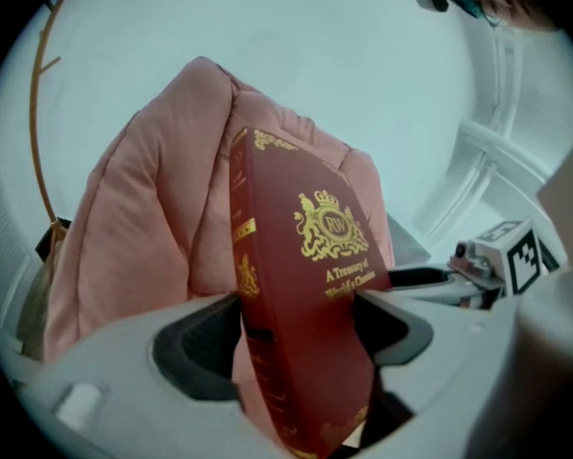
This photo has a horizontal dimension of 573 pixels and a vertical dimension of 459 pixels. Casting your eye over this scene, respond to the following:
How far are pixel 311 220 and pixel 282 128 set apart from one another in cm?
36.8

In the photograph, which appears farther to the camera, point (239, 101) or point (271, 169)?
point (239, 101)

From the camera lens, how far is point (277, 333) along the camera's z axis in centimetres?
7.6

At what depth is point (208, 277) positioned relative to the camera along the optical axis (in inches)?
12.88

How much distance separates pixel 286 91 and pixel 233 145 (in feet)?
1.796

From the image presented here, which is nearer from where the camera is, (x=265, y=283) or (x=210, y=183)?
(x=265, y=283)

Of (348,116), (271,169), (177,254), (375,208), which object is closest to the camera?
(271,169)

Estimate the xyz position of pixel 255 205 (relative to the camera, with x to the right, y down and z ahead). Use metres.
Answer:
(-0.022, -0.017, 0.100)

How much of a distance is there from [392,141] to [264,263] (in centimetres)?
110.5

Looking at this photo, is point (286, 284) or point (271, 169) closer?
point (286, 284)

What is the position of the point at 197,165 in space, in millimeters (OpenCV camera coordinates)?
(-194, -136, 270)

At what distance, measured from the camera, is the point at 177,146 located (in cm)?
21.4

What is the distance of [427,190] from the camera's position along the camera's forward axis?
116.5 cm

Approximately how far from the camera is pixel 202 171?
290 millimetres

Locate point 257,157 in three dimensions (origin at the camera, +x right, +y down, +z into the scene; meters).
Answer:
(-0.025, -0.061, 0.114)

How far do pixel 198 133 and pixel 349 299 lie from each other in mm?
370

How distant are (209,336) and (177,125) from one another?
1.058 ft

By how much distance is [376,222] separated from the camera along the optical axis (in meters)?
0.432

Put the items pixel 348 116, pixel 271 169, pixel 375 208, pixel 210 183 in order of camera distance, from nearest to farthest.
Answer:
1. pixel 271 169
2. pixel 210 183
3. pixel 375 208
4. pixel 348 116

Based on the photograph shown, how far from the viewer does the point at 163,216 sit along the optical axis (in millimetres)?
226

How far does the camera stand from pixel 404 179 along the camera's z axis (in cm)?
96.0

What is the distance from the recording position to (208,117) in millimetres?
240

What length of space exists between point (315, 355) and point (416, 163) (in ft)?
4.761
